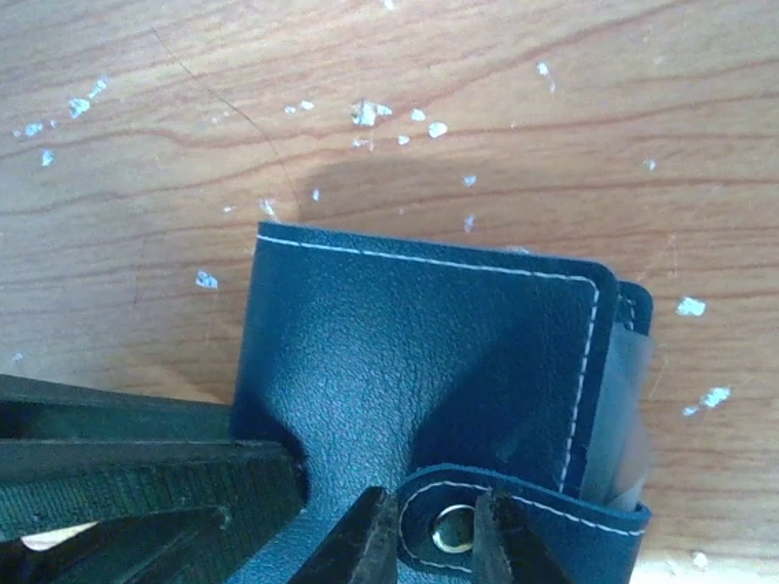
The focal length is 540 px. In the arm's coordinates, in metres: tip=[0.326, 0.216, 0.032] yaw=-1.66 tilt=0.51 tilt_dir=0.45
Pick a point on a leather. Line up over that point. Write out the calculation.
Leather: pixel (430, 371)
Going straight down, the gripper lands at: (440, 510)
Error right in the image ~ -0.002 m
Error up in the image ~ 0.024 m
Image right, in the arm's axes = (cos(yaw), sin(yaw)) = (cos(-1.66), sin(-1.66)) = (-0.089, -0.996)
Image up, in the arm's axes = (-sin(yaw), cos(yaw)) = (0.996, -0.089)
Move = error right * image right + error up * image up = -0.002 * (-0.089, -0.996) + 0.024 * (0.996, -0.089) = (0.024, 0.000) m
Target = tip + move = (0.326, 0.216) + (0.024, 0.000) = (0.350, 0.216) m
Length of the move = sqrt(0.024**2 + 0.000**2) = 0.024 m
Lined up before moving (within 0.02 m)? 0.024 >= 0.02, so no
